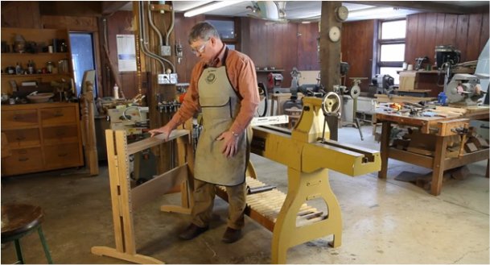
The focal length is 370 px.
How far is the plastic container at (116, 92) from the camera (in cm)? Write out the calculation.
Endpoints: (115, 84), (116, 98)
Actual size: about 21.6 cm
Size in pixels = sqrt((116 - 115)^2 + (98 - 84)^2) = 14 px
Distance = focal length * actual size / size in pixels = 370 * 21.6 / 14 = 570.9 cm
